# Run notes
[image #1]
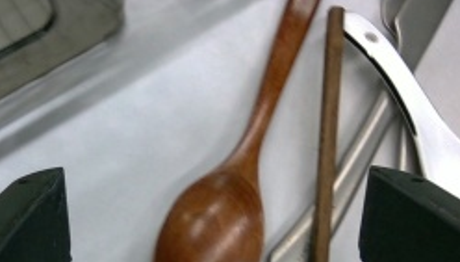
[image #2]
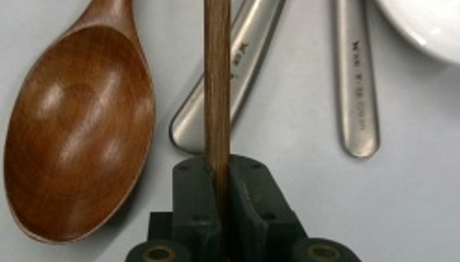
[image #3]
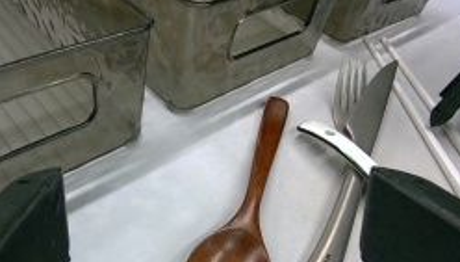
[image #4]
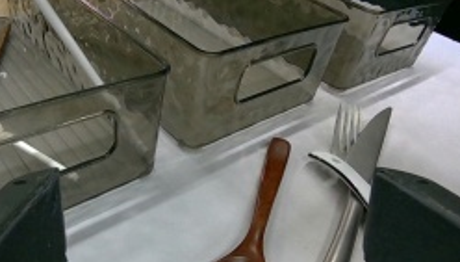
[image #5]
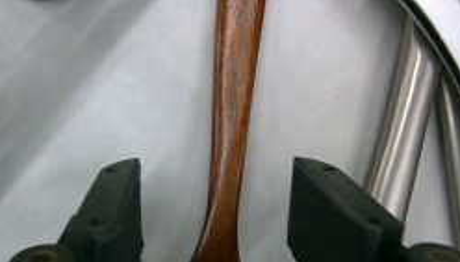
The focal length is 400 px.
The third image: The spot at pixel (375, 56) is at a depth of 36.8 cm.
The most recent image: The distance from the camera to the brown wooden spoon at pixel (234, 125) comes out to 11.5 cm.
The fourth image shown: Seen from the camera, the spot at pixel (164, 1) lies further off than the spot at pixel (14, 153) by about 25.4 cm.
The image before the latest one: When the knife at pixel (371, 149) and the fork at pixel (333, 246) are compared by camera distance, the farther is the knife.
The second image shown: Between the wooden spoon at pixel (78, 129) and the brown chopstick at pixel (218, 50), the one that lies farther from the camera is the wooden spoon.
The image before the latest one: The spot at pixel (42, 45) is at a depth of 33.9 cm.
